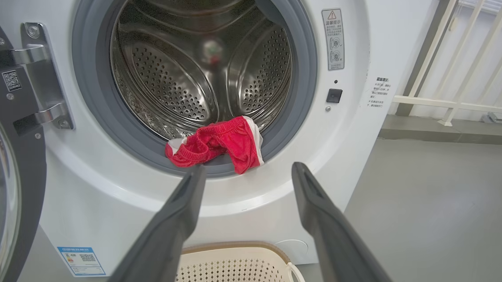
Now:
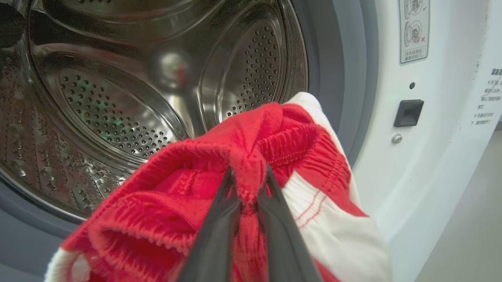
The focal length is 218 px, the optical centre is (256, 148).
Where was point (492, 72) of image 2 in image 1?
[377, 79]
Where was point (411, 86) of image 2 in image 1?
[335, 81]
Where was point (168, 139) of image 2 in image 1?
[200, 103]
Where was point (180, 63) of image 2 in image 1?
[217, 49]
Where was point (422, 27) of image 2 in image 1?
[340, 53]
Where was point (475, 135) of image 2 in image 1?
[371, 112]
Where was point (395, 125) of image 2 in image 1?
[327, 101]
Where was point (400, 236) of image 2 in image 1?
[329, 166]
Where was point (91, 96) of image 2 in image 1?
[152, 64]
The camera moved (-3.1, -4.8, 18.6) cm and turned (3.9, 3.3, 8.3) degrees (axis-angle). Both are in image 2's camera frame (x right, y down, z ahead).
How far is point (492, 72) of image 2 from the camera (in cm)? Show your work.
In image 1: (377, 79)
Lens distortion: too large to triangulate
Depth by eye ≈ 15.5 cm
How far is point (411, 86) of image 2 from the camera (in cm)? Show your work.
In image 1: (335, 81)
Lens distortion: small
Without the rotation = (335, 81) rotated by (-3.9, -3.3, -8.3) degrees = (311, 89)
Disparity in x = 311 - 411 = -100 px
Pixels from centre = 311 - 256 = 55 px
Depth = (focal length * move right - pixels from centre * move ahead) / disparity = (218 * (-3.1) - 55 * 18.6) / (-100) = (-675.8 - 1023) / (-100) = -1698.8 / (-100) = 17.0 cm
